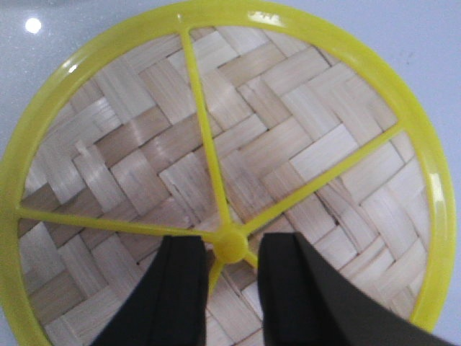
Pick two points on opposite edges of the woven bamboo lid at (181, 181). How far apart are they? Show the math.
True size ≈ 18.6 cm
Opposite edges: (25, 181), (430, 182)
Size in the image = √((430 − 25)² + (182 − 181)²) = 405 px
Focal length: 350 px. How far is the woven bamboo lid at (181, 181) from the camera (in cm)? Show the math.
Depth = focal length × true size / size in the image = 350 × 18.6 / 405 = 16.1 cm
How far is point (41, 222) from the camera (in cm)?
15.8
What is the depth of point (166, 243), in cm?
10.5
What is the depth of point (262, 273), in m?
0.103
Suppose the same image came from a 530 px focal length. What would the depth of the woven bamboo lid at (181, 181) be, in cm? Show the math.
Depth = focal length × true size / size in the image = 530 × 18.6 / 405 = 24.3 cm
